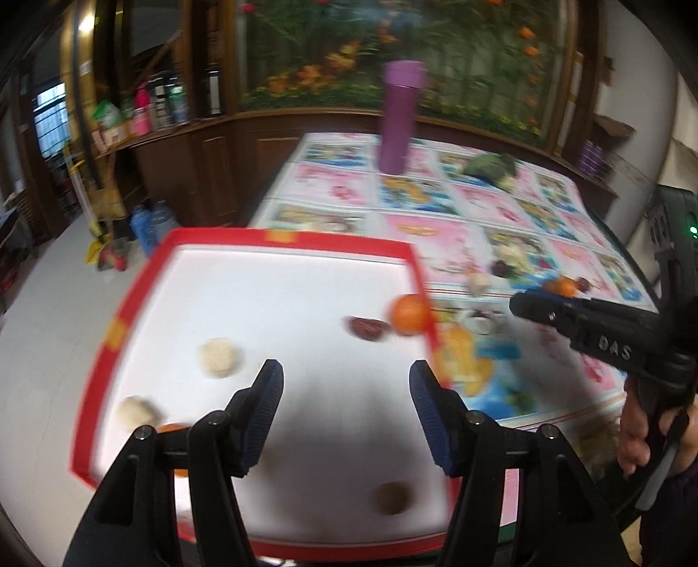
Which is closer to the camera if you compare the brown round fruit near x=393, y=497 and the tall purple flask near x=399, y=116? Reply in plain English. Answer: Checking the brown round fruit near x=393, y=497 against the tall purple flask near x=399, y=116, the one with less depth is the brown round fruit.
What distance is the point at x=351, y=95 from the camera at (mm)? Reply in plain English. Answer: The z-distance from the camera to the point at x=351, y=95 is 1070 millimetres.
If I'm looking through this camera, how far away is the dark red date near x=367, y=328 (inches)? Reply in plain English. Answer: The dark red date near x=367, y=328 is at a depth of 8.2 inches.
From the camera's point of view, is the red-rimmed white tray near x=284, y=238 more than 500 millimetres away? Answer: nope
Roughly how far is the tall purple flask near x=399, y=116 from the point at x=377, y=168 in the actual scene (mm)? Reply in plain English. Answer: Straight-line distance, the tall purple flask near x=399, y=116 to the point at x=377, y=168: 118 millimetres.
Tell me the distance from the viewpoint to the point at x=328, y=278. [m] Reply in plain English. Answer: The point at x=328, y=278 sits 0.254 metres from the camera.
